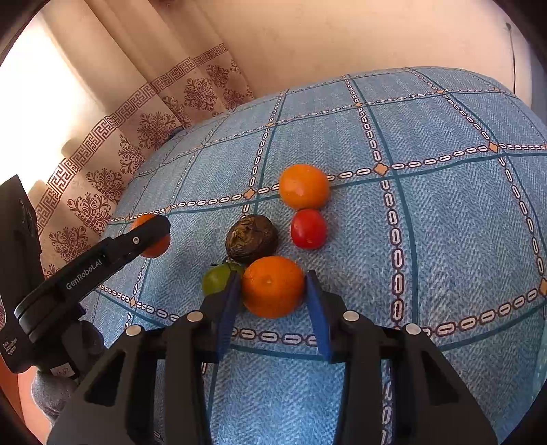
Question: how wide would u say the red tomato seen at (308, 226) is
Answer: About 2.4 cm, judging by the image.

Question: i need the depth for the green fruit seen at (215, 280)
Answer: Looks like 13.2 cm.

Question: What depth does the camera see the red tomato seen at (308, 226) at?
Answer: Approximately 13.4 cm.

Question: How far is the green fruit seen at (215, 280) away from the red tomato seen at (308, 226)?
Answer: They're about 7.0 cm apart.

